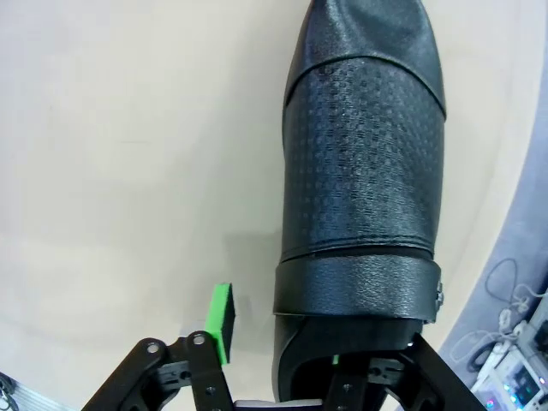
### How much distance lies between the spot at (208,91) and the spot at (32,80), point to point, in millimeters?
130 mm

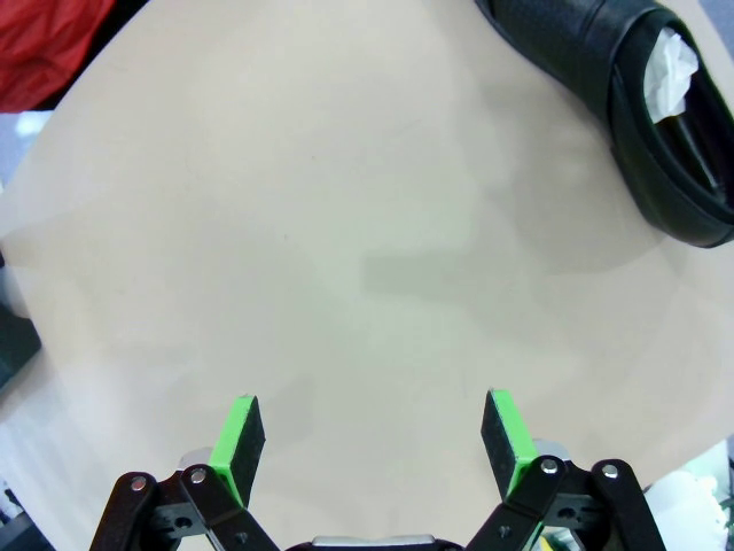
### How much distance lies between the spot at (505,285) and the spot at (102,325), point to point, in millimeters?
370 mm

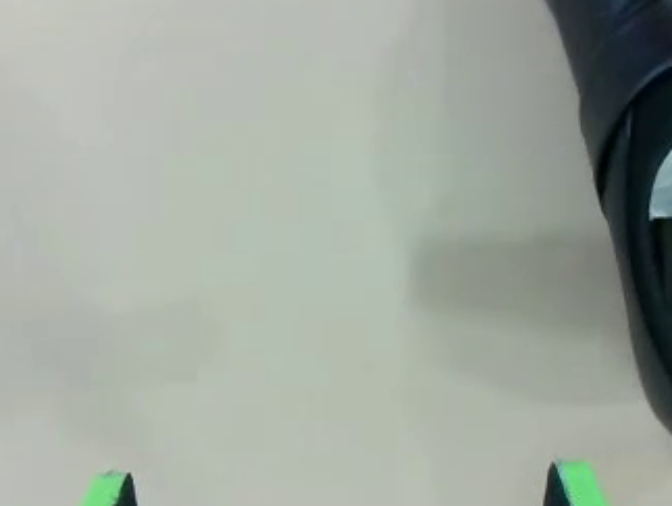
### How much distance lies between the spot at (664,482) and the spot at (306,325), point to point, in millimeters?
164 mm

